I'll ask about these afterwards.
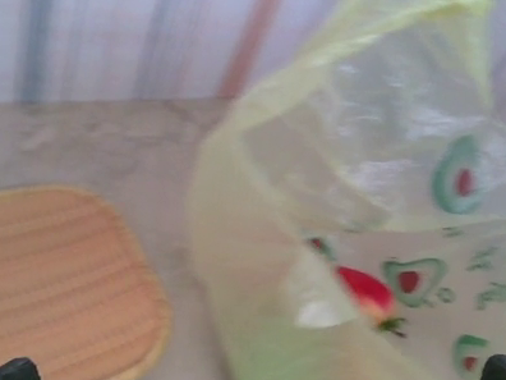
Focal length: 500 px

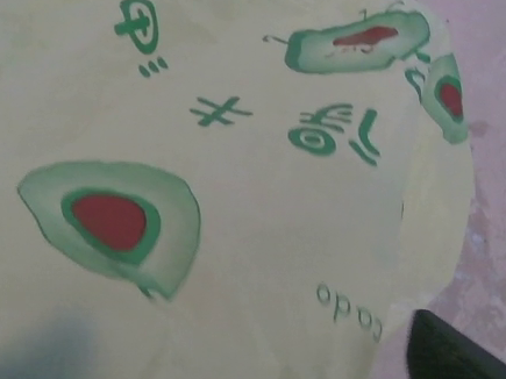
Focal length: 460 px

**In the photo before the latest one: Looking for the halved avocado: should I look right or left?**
right

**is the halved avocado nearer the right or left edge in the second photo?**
left

